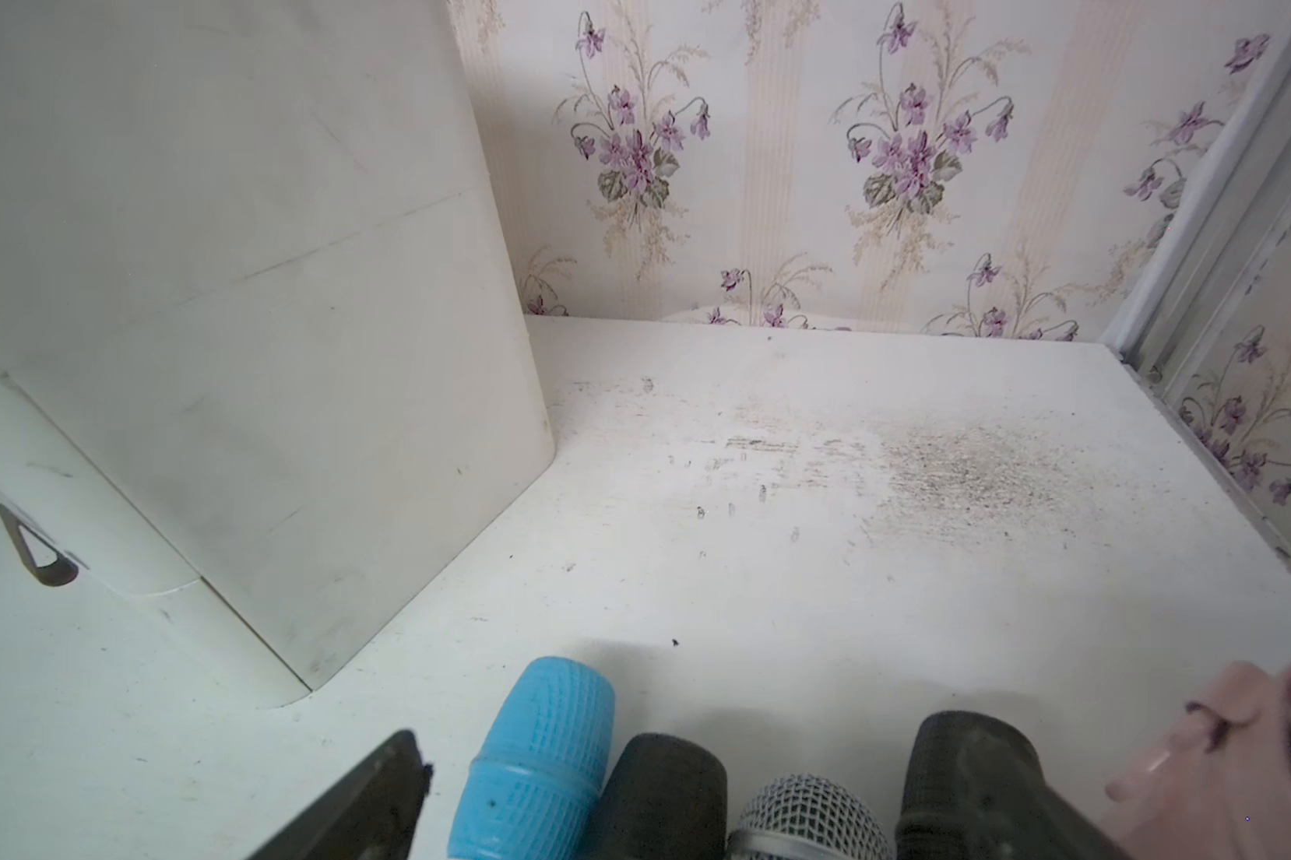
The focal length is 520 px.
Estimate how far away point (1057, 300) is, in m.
0.443
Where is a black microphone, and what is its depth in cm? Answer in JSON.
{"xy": [659, 808], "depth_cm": 16.0}
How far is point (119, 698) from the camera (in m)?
0.231
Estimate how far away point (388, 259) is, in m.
0.206
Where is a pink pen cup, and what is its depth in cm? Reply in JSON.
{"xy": [1240, 777], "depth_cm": 10.3}
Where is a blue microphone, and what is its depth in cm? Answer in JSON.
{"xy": [532, 777], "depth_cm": 16.5}
